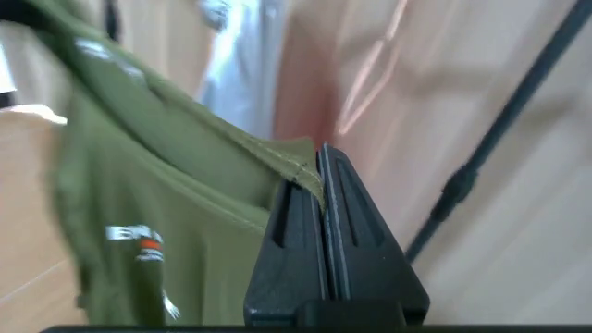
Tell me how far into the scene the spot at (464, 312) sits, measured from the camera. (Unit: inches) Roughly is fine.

28 inches

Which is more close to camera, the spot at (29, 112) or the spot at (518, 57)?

the spot at (518, 57)

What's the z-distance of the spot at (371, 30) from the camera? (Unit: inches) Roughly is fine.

21 inches

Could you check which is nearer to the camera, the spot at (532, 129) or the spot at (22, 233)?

the spot at (532, 129)

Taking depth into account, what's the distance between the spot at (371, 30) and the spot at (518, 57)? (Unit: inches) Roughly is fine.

9 inches

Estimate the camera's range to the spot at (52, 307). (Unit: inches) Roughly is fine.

31 inches

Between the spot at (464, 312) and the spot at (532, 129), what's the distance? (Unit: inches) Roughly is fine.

18 inches

